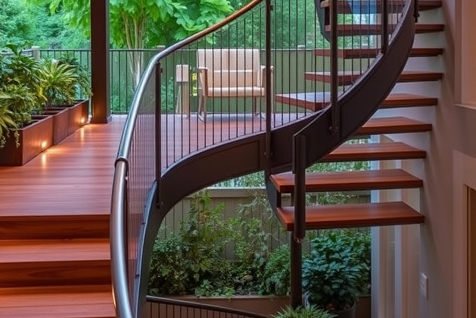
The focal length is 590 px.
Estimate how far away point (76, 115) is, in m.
6.598
